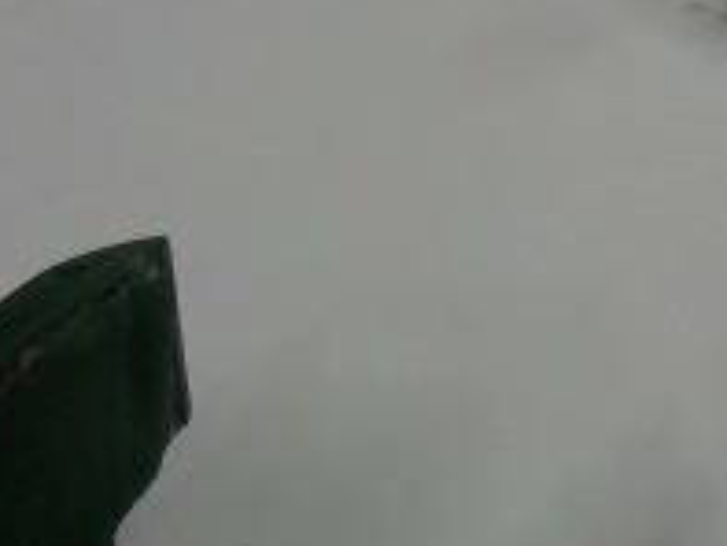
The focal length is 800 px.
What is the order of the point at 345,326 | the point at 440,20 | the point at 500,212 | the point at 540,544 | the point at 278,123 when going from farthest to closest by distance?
the point at 440,20
the point at 278,123
the point at 500,212
the point at 345,326
the point at 540,544

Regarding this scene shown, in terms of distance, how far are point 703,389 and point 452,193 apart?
89 millimetres

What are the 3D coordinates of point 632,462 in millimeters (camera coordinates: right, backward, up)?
(61, -175, -43)

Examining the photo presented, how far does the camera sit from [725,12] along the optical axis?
0.309 metres

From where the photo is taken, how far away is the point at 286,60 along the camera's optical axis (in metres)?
0.269

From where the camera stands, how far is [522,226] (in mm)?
223

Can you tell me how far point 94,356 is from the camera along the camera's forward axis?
77mm

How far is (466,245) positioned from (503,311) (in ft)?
0.079

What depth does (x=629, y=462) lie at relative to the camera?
0.175 metres

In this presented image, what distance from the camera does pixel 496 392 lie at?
18.6 cm

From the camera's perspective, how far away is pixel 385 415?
7.14 inches

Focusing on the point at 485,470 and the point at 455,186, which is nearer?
the point at 485,470

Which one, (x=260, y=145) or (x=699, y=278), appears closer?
(x=699, y=278)

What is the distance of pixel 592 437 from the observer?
179 millimetres

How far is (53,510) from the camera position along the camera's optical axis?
7.3 centimetres

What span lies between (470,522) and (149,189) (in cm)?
12.3

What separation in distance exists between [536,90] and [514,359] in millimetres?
114

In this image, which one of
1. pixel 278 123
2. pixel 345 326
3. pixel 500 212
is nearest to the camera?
pixel 345 326

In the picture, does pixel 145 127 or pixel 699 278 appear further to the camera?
pixel 145 127

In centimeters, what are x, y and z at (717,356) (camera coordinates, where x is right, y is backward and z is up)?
(9.1, -19.5, -2.2)

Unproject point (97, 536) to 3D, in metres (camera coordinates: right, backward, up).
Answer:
(-0.024, -0.079, -0.024)

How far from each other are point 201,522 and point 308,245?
76 millimetres

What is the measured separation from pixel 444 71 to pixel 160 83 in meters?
0.090
